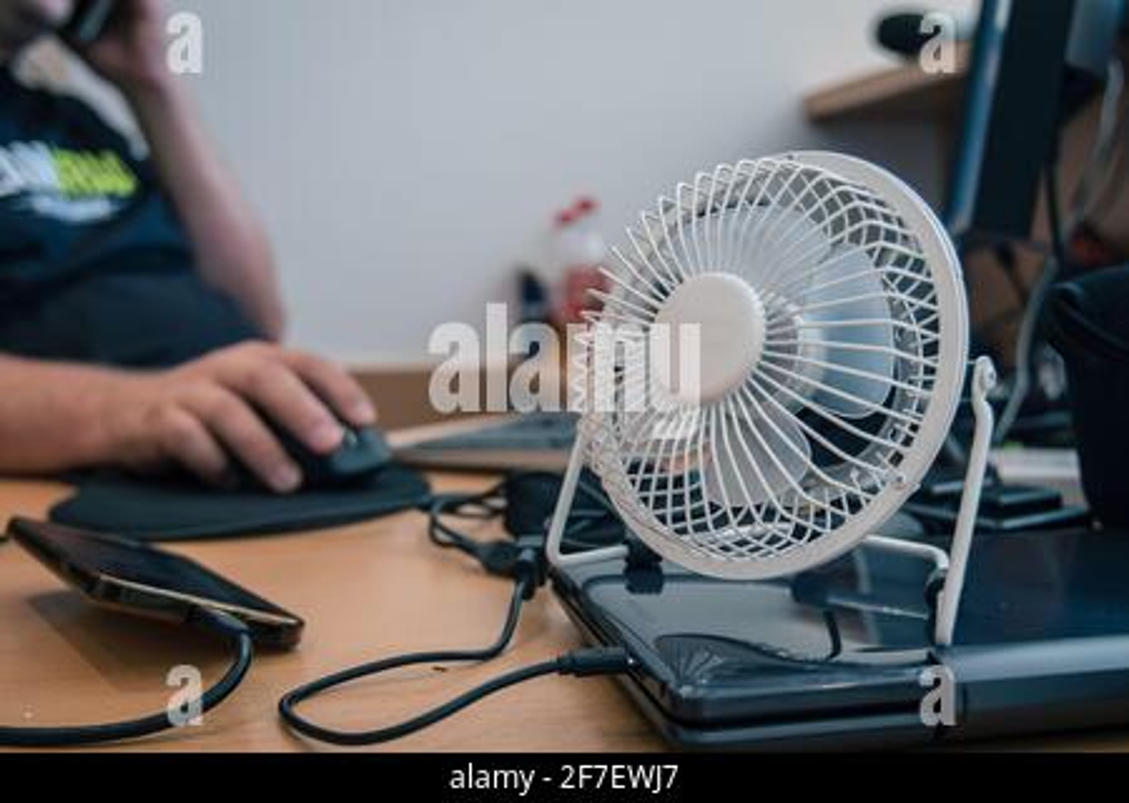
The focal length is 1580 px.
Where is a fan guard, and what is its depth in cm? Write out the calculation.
Pixel: (779, 375)
Edge pixels: (693, 570), (874, 169)
Apparent size = sqrt((874 - 693)^2 + (570 - 169)^2) = 440 px
Physical size: about 14.9 cm
Distance = focal length * physical size / apparent size = 1580 * 14.9 / 440 = 53.5 cm
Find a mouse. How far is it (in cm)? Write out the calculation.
Pixel: (329, 465)
Edge pixels: (237, 473), (390, 450)
Apparent size = sqrt((390 - 237)^2 + (473 - 450)^2) = 155 px
Physical size: about 7.8 cm
Distance = focal length * physical size / apparent size = 1580 * 7.8 / 155 = 79.5 cm
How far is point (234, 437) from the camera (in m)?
0.767
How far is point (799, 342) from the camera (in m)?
0.532
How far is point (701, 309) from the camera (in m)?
0.541
